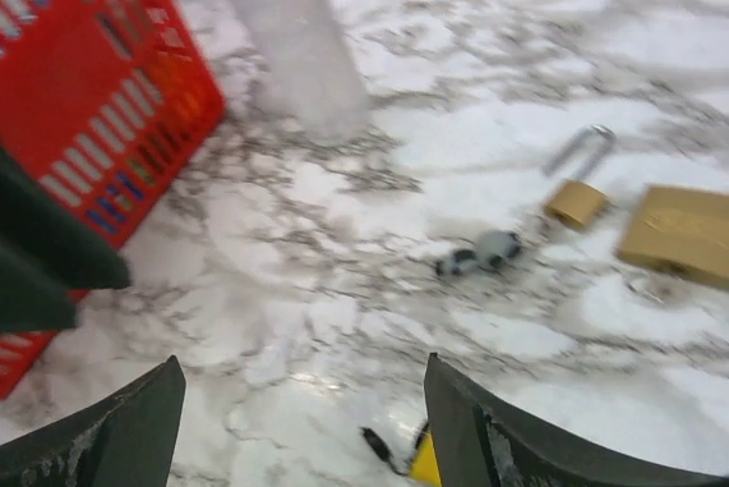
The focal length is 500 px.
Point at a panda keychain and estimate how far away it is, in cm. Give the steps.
Pixel: (497, 248)
Edges: (452, 275), (518, 236)
Apparent size = √((518 − 452)² + (275 − 236)²) = 77 px
Physical size ≈ 4.8 cm
Depth = focal length × physical size / apparent size = 500 × 4.8 / 77 = 31.2 cm
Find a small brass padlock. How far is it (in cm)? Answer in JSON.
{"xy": [577, 202], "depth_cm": 32.2}
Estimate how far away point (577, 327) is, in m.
0.299
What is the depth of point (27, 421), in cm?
44.9
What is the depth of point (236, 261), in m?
0.434
